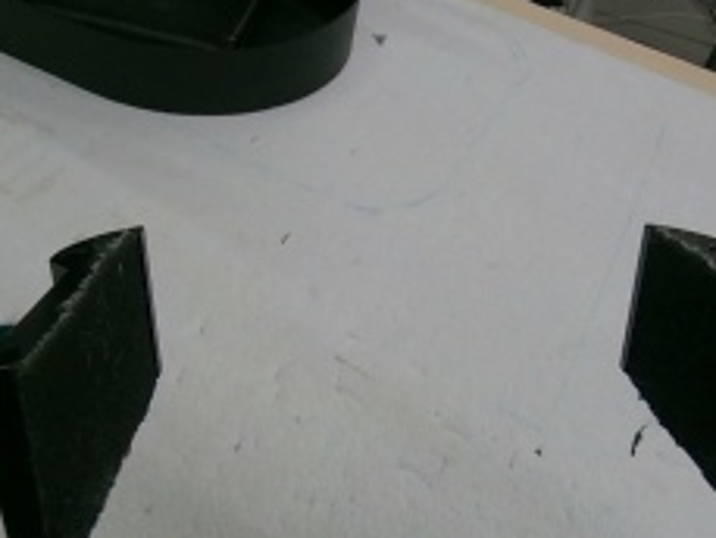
**Question:** Measure the straight-line distance from the spot at pixel (395, 458) to the spot at pixel (104, 439). (Unit: cm) Number only.
**Answer:** 11.2

**Question:** how far away is the spot at pixel (29, 189) from the camera in this shot
(Unit: cm) Number only.
**Answer:** 23.7

**Question:** Find the real distance, not the image one, between the spot at pixel (542, 401) and the spot at pixel (29, 189). (Unit: cm) Number only.
**Answer:** 18.7

**Question:** Report the depth value at the spot at pixel (376, 7). (Unit: cm) Number only.
**Answer:** 37.5

**Question:** Compute the norm of the vector from the spot at pixel (114, 201) to the spot at pixel (20, 73). (Unit: cm) Number only.
**Answer:** 9.2

**Question:** Need the closer of the spot at pixel (114, 201) and the spot at pixel (104, 439) to the camera.
**Answer:** spot at pixel (104, 439)

